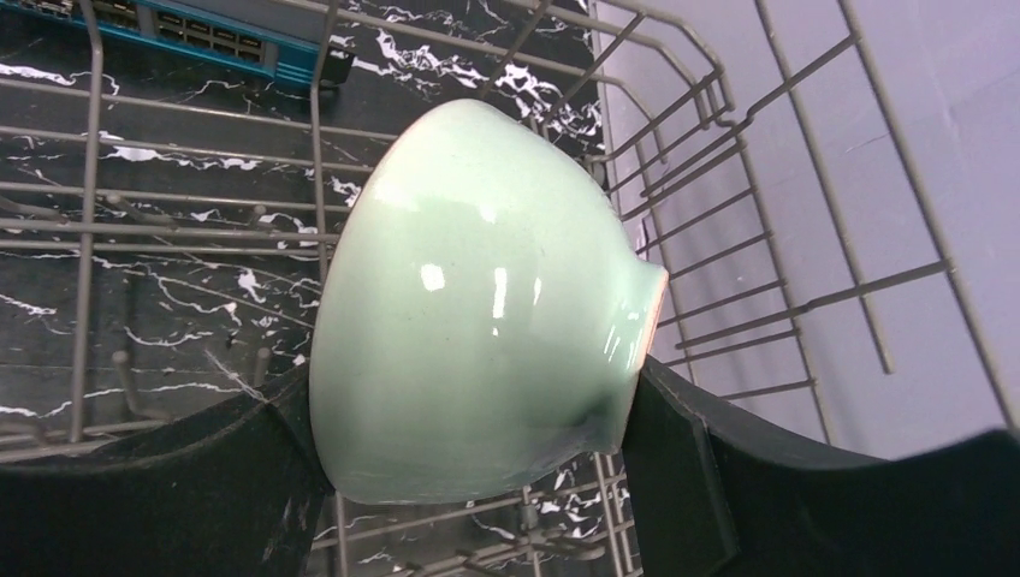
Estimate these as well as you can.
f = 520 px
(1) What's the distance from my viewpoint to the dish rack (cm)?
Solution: 45.0 cm
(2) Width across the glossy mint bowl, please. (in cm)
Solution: 7.0 cm
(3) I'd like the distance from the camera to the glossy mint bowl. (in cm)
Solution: 10.4 cm
